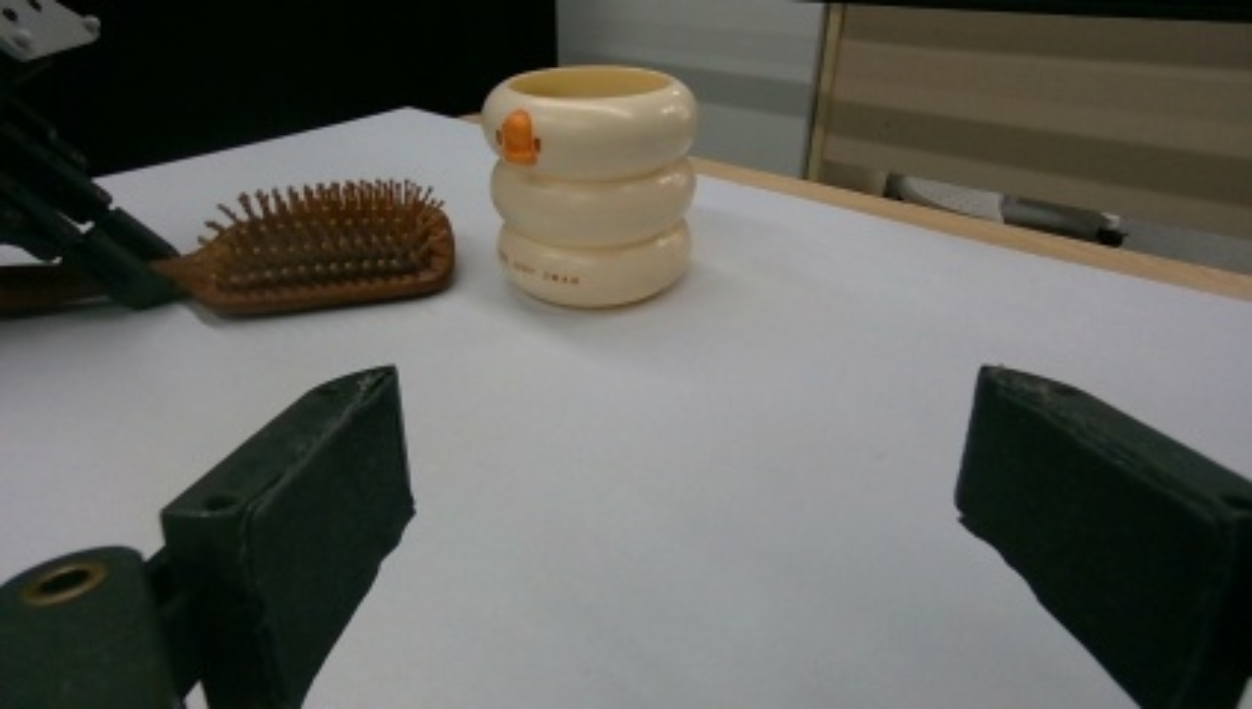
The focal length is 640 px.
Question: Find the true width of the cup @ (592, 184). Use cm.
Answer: Maybe 9.8 centimeters.

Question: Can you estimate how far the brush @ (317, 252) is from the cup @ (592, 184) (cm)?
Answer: About 14.5 centimeters.

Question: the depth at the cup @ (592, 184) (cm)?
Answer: It's roughly 28.5 centimeters from the lens.

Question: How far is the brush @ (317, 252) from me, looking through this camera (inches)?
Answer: About 12.5 inches.

